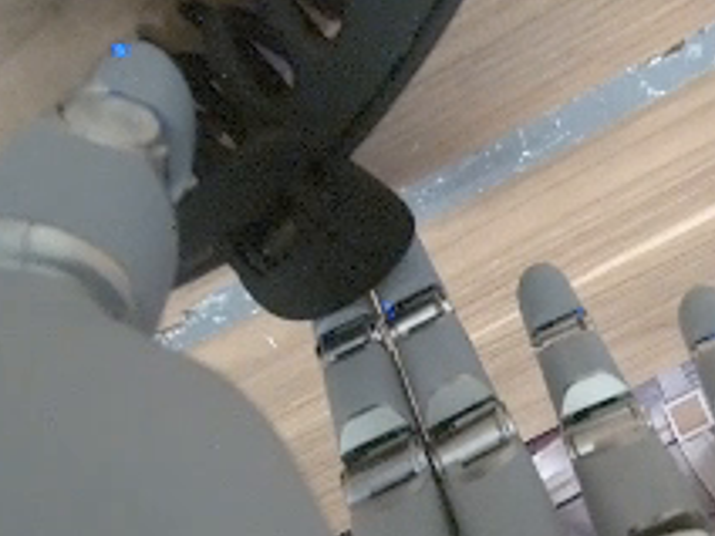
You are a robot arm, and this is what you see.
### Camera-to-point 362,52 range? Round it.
About 14 centimeters

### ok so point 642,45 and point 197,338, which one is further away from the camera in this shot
Point 197,338

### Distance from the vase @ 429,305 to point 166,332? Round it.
Not in view

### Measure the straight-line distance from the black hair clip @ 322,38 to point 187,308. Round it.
About 12 centimeters

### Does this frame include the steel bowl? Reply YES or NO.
NO

